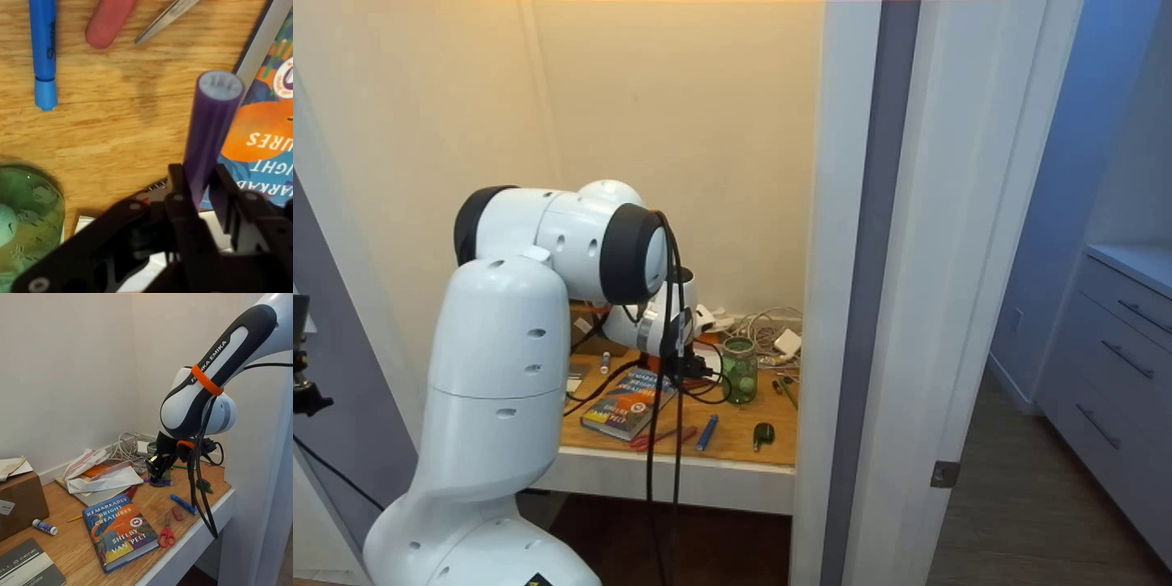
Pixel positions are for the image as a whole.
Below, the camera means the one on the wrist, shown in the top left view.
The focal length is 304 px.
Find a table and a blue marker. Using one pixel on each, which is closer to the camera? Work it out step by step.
Table: at (106, 124), depth ≈ 28.1 cm
Blue marker: at (44, 45), depth ≈ 21.3 cm
Depths: 21.3 < 28.1
Answer: blue marker
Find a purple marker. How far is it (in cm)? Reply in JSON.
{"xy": [213, 120], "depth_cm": 12.1}
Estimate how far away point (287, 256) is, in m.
0.085
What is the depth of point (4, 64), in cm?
23.3
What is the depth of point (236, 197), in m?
0.130
